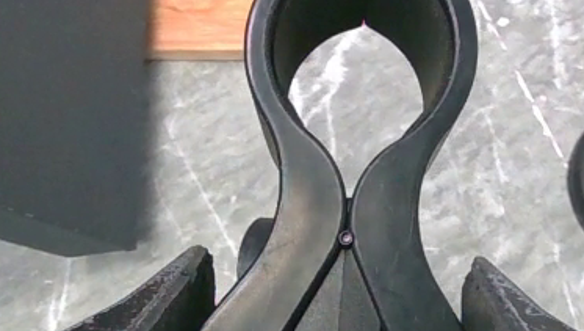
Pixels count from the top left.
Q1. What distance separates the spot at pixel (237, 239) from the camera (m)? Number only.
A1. 0.409

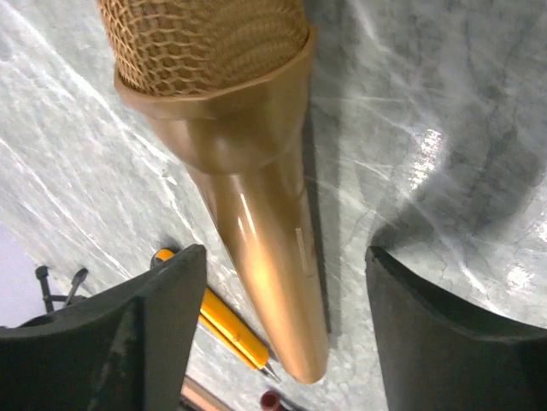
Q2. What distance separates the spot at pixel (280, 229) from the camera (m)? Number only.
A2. 0.122

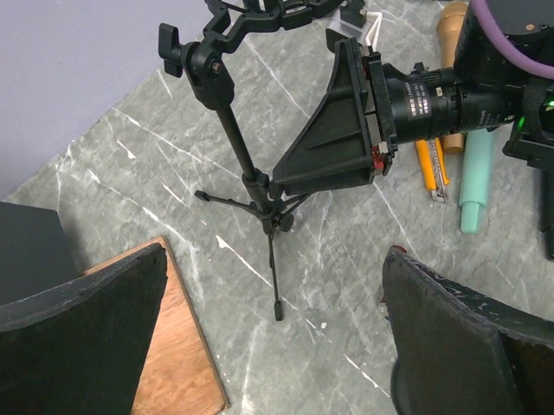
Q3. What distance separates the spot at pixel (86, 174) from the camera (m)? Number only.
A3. 0.543

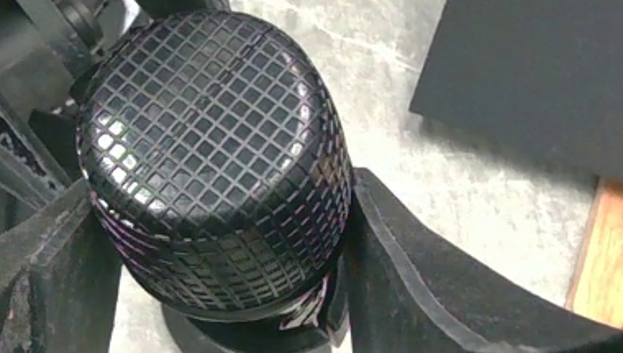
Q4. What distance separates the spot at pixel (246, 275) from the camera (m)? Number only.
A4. 0.107

